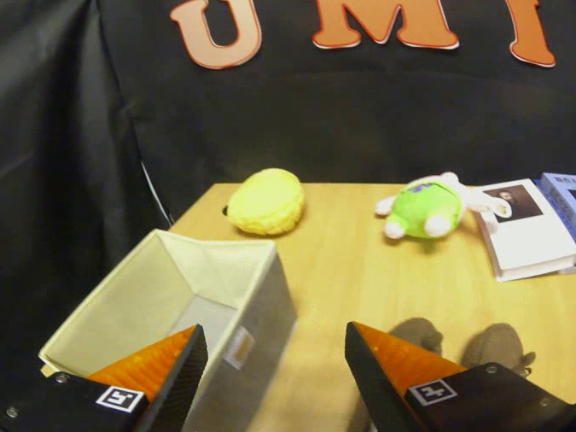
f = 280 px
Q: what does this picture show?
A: a gripper's view of a wooden table with an open bin, a couple of plush toys and some books in front of a black backdrop.
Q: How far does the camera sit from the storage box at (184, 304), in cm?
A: 40.9 centimetres
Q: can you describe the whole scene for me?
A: a gripper with two black and orange fingers is reaching over a light wooden table. there's an open pale bin on the left, a yellow plush and a green and white plush toward the back, some books on the right and a couple of dark grey things near the right finger. behind the table hangs a black cloth with big orange letters on it.
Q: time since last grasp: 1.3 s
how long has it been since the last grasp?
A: 1.3 seconds
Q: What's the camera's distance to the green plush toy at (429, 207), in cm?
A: 41.8 centimetres
